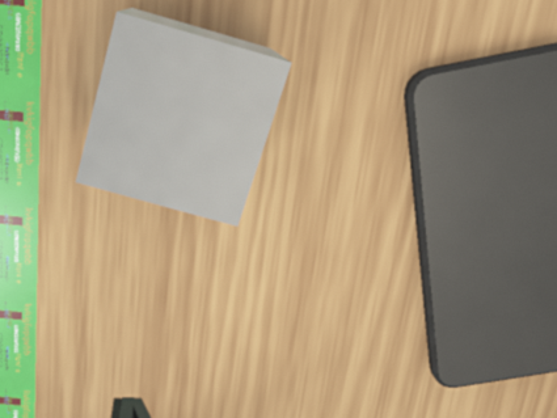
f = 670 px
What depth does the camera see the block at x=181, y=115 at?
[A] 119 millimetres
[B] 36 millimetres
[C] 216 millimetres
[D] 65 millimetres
C

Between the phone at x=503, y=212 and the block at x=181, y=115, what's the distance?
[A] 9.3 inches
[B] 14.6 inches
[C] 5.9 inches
C

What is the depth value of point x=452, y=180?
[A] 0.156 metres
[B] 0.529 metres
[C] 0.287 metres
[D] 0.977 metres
C

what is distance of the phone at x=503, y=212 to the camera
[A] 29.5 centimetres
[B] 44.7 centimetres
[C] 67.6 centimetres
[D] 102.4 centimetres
A

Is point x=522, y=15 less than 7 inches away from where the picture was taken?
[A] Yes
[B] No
B

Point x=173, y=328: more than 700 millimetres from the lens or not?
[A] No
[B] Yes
A

